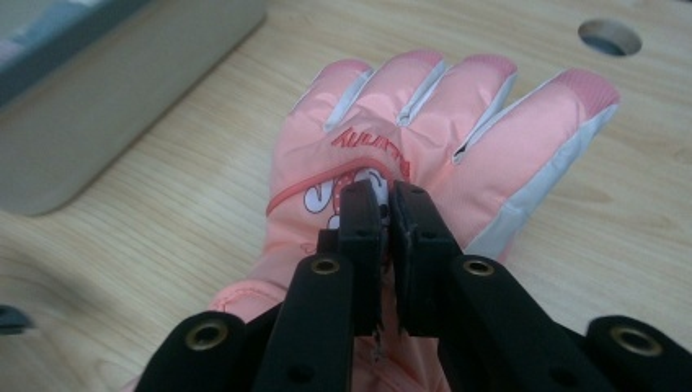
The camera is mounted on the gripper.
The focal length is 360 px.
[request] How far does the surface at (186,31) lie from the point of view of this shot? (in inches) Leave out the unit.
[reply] 9.3
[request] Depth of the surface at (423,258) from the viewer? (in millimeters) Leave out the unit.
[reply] 76
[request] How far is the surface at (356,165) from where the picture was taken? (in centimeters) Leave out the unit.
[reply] 12.3
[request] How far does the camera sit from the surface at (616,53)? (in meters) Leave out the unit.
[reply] 0.290
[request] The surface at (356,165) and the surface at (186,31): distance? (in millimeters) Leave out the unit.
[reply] 187
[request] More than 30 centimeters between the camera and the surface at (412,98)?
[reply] No.
